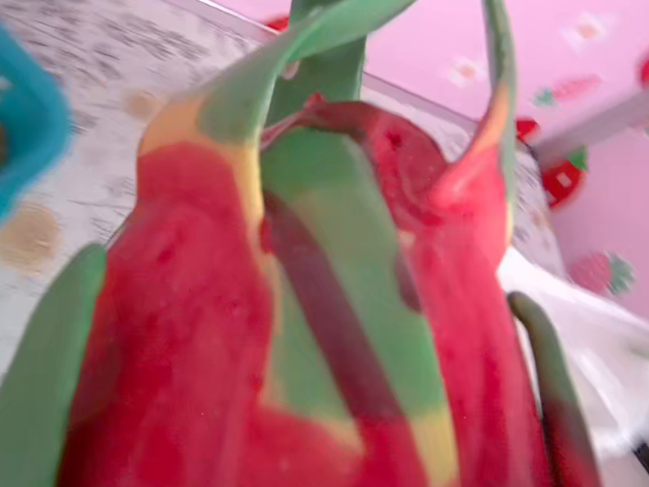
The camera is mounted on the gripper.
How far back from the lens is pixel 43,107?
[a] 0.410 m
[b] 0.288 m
[b] 0.288 m

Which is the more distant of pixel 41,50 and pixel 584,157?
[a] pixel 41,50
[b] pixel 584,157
[b] pixel 584,157

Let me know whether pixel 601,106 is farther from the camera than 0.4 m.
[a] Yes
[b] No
[a] Yes

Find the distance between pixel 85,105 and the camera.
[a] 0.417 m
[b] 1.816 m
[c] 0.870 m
[a] 0.417 m

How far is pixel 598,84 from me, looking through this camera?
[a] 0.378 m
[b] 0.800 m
[b] 0.800 m

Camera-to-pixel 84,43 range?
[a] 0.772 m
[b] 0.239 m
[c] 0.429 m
[c] 0.429 m

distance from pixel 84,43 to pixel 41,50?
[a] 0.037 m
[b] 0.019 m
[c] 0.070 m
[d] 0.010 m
[a] 0.037 m

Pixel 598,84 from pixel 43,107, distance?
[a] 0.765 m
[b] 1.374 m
[a] 0.765 m

